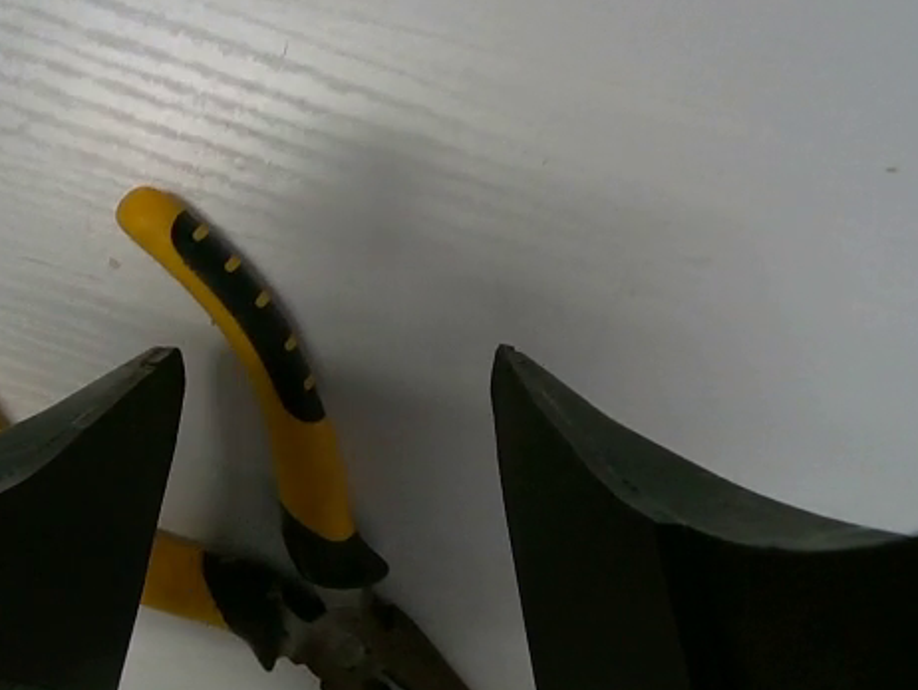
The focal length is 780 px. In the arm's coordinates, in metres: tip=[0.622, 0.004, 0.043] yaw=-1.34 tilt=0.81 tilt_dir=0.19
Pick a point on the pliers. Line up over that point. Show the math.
Pliers: pixel (320, 619)
Spot straight below the gripper: (335, 348)
Offset right in the picture ≈ -0.004 m
Offset up in the picture ≈ -0.059 m
Picture right, in the arm's axes = (cos(yaw), sin(yaw)) = (cos(-1.34), sin(-1.34)) = (0.229, -0.973)
Picture up, in the arm's axes = (-sin(yaw), cos(yaw)) = (0.973, 0.229)
Move = offset right × picture right + offset up × picture up = -0.004 × (0.229, -0.973) + (-0.059) × (0.973, 0.229) = (-0.058, -0.010) m
Goal = tip + move = (0.622, 0.004) + (-0.058, -0.010) = (0.564, -0.006) m
Distance to move = √((-0.058)² + (-0.010)²) = 0.059 m
Lined up to begin with (within 0.02 m)? 0.059 ≥ 0.02, so no
